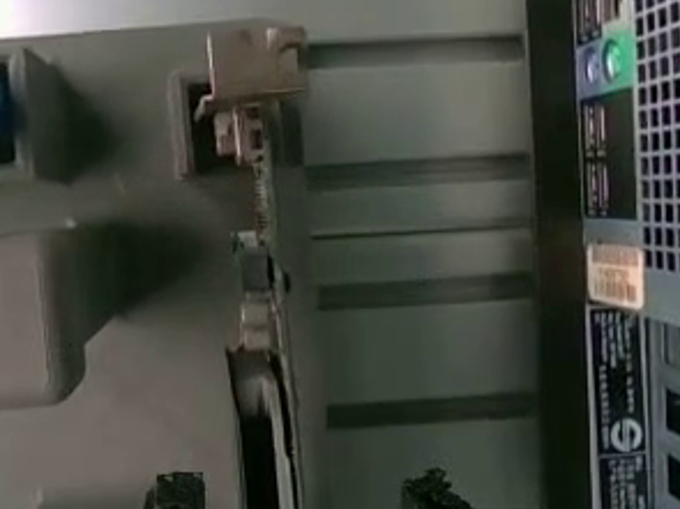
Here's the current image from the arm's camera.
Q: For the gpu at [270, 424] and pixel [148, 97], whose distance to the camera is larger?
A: pixel [148, 97]
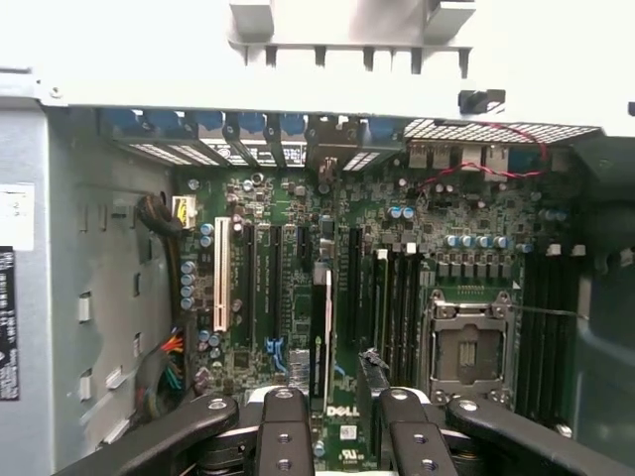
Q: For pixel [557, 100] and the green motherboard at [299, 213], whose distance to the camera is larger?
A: the green motherboard at [299, 213]
